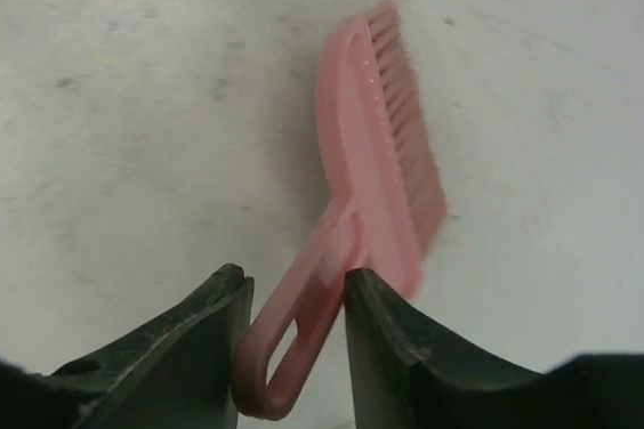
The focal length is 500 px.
How far is the handle at <304, 301> from where the picture was taken? Answer in mm. Digits only.
Answer:
129
